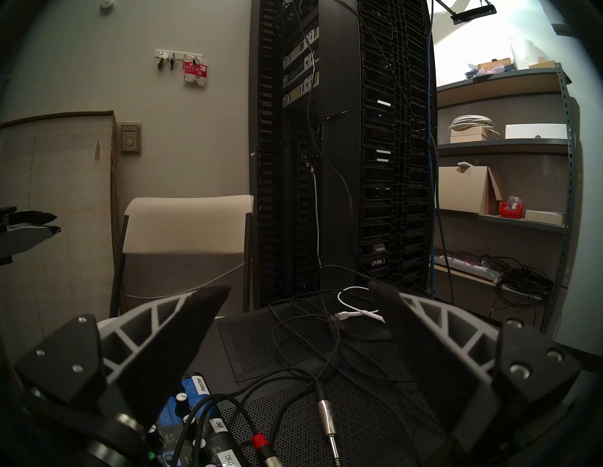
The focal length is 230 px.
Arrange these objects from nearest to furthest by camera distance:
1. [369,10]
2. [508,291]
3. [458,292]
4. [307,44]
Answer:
[369,10]
[307,44]
[508,291]
[458,292]

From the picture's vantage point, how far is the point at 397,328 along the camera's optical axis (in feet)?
0.284

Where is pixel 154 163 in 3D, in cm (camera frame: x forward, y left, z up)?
(95.1, 63.6, 28.9)

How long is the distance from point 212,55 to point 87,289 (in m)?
1.152

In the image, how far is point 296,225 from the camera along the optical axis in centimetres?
117.1

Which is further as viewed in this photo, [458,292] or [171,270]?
[458,292]

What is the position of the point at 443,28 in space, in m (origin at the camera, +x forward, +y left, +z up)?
(1.299, -1.051, 1.450)

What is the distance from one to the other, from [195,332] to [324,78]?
0.628 metres

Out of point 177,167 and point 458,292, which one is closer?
point 177,167

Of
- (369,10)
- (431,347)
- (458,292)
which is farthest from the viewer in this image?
(458,292)

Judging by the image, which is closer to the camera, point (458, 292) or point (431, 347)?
point (431, 347)

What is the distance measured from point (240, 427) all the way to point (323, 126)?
607mm

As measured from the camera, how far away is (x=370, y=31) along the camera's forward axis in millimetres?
443

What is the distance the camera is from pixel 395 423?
0.190 metres

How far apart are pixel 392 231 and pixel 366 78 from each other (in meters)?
0.364

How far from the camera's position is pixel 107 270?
0.753 m

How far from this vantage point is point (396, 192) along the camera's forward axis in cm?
56.1

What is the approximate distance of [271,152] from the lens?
1047 millimetres

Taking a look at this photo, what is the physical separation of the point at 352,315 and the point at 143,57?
4.216ft

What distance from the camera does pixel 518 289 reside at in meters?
0.951

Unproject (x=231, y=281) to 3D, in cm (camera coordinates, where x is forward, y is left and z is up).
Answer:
(117.4, 34.8, -27.3)

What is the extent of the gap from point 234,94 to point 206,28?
0.361 metres

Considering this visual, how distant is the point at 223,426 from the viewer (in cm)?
16.5
